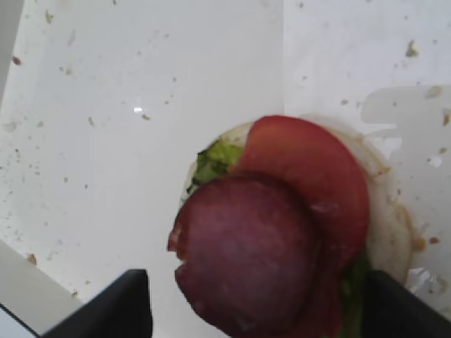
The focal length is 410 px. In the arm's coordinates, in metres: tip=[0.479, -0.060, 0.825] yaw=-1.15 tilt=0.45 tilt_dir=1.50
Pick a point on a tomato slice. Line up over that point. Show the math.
Tomato slice: pixel (322, 168)
Going straight down, the gripper lands at: (270, 287)
Gap right in the picture ≈ 0.013 m
Gap up in the picture ≈ 0.038 m
Picture right, in the arm's axes = (cos(yaw), sin(yaw)) = (cos(-1.15), sin(-1.15)) = (0.408, -0.913)
Picture up, in the arm's axes = (-sin(yaw), cos(yaw)) = (0.913, 0.408)
Move = gap right × picture right + gap up × picture up = 0.013 × (0.408, -0.913) + 0.038 × (0.913, 0.408) = (0.040, 0.004) m
New position = tip + move = (0.479, -0.060) + (0.040, 0.004) = (0.519, -0.056) m
Distance to move = √(0.040² + 0.004²) = 0.040 m
Lined up before the move (within 0.02 m)? 0.040 ≥ 0.02, so no
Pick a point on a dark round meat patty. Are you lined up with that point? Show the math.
Dark round meat patty: pixel (247, 256)
Going straight down, the gripper lands at: (270, 287)
Gap right in the picture ≈ -0.008 m
Gap up in the picture ≈ 0.010 m
Picture right, in the arm's axes = (cos(yaw), sin(yaw)) = (cos(-1.15), sin(-1.15)) = (0.408, -0.913)
Picture up, in the arm's axes = (-sin(yaw), cos(yaw)) = (0.913, 0.408)
Move = gap right × picture right + gap up × picture up = -0.008 × (0.408, -0.913) + 0.010 × (0.913, 0.408) = (0.006, 0.011) m
New position = tip + move = (0.479, -0.060) + (0.006, 0.011) = (0.485, -0.049) m
Distance to move = √(0.006² + 0.011²) = 0.013 m
Lined up (within 0.02 m)? 0.013 < 0.02, so yes
